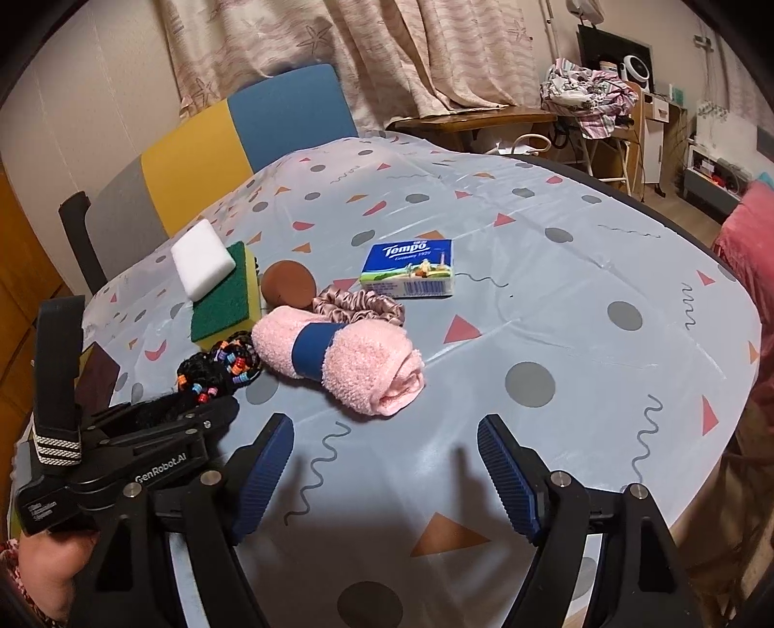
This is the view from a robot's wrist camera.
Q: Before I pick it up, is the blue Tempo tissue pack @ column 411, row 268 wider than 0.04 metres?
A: yes
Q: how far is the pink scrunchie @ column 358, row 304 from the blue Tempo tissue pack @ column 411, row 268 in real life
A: I'd say 0.049 metres.
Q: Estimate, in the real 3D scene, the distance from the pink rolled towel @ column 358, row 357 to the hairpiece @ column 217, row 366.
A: It's about 0.122 metres.
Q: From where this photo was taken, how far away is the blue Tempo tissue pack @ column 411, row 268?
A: Estimated at 0.223 metres.
